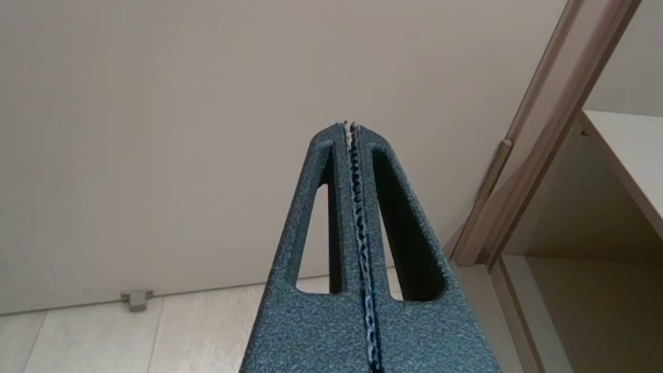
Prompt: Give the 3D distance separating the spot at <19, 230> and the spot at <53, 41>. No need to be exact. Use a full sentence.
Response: Taking depth into account, the spot at <19, 230> and the spot at <53, 41> are 12 in apart.

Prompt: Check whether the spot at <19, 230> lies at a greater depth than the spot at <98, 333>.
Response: nope

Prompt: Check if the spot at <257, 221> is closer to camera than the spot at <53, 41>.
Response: nope

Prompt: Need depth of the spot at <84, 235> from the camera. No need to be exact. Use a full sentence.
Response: Measured from the camera, the spot at <84, 235> is 28 in away.

